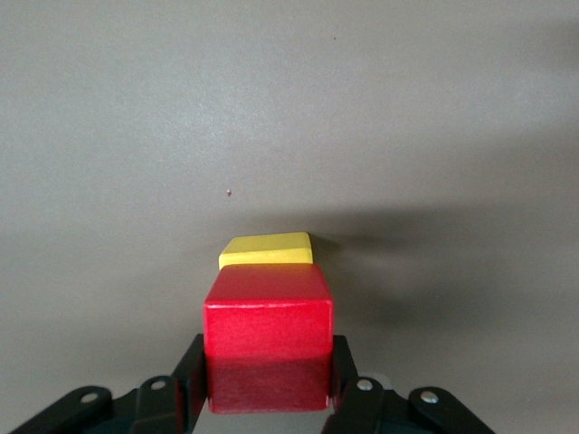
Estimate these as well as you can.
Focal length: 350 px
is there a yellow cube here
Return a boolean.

True

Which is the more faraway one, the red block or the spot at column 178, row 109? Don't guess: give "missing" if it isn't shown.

The spot at column 178, row 109.

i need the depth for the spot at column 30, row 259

Around 23 centimeters.

